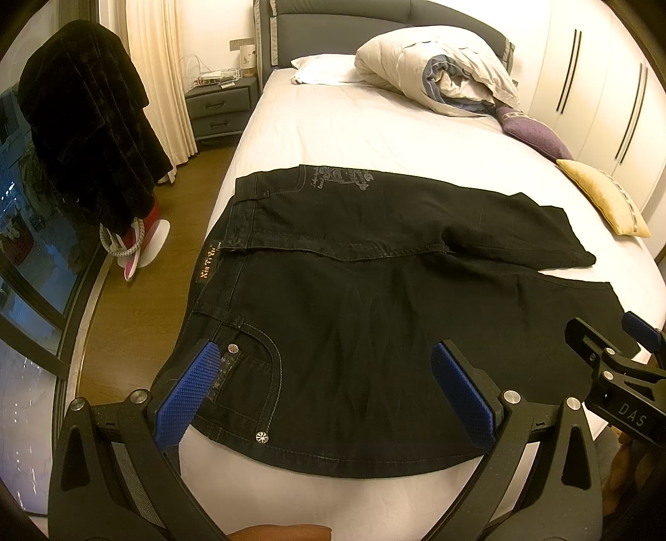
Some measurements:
Query: Along the viewing direction, how far away is point x=152, y=419? Reply in plain English.
Result: The z-distance from the camera to point x=152, y=419 is 55 mm.
Query: depth from camera for point x=473, y=431
Reply in plain English.
Result: Looking through the camera, point x=473, y=431 is about 67 mm away.
Query: which is deeper point x=272, y=57 or point x=488, y=403
Reply in plain English.
Result: Seen from the camera, of point x=272, y=57 and point x=488, y=403 the further one is point x=272, y=57.
Query: Please report the distance between the lens and point x=489, y=412. Reply in plain English.
Result: From the viewpoint of this photo, point x=489, y=412 is 61 mm away.
Query: distance from camera to point x=483, y=415? Reply in plain English.
Result: Measured from the camera, point x=483, y=415 is 63 mm away.
Query: So how far away from us is point x=209, y=205 in this picture? Reply in plain English.
Result: The estimated depth of point x=209, y=205 from the camera is 1367 mm.
Query: Distance from point x=209, y=205 to point x=488, y=403? Reply in plain English.
Result: Measured in 3D, the distance from point x=488, y=403 to point x=209, y=205 is 1555 mm.
